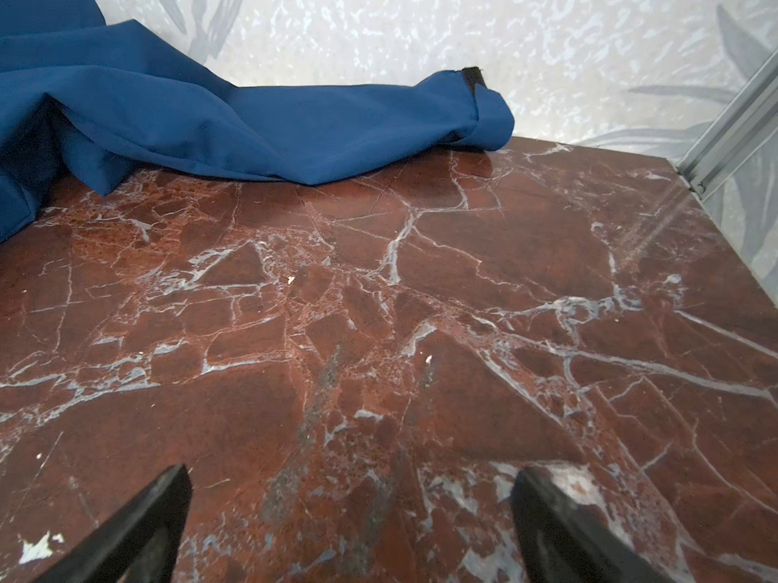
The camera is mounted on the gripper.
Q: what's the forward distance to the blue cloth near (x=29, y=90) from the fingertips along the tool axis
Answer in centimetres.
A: roughly 18.8 cm
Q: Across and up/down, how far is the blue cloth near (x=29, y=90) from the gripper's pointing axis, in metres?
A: 0.203 m to the left, 0.103 m up
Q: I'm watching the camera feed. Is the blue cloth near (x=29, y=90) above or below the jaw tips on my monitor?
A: above
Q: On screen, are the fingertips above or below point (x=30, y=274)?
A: below
